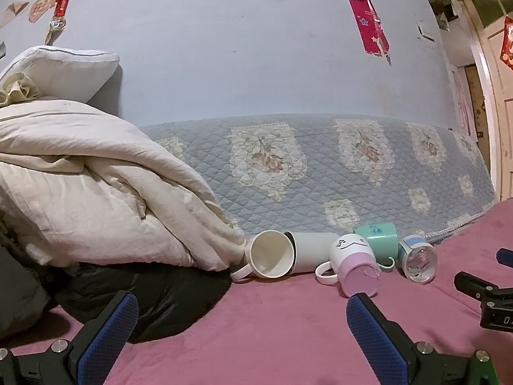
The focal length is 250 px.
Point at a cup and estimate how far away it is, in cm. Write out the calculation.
Pixel: (269, 253)
Edges: (260, 232), (263, 278)
Apparent span = √((263 − 260)² + (278 − 232)²) = 46 px
True span ≈ 7.7 cm
Distance = focal length × true span ÷ apparent span = 250 × 7.7 ÷ 46 = 41.8 cm
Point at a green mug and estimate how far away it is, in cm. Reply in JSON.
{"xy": [381, 237], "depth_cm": 43.0}
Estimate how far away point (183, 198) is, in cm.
34.6
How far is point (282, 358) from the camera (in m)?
0.219
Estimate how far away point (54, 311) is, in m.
0.270
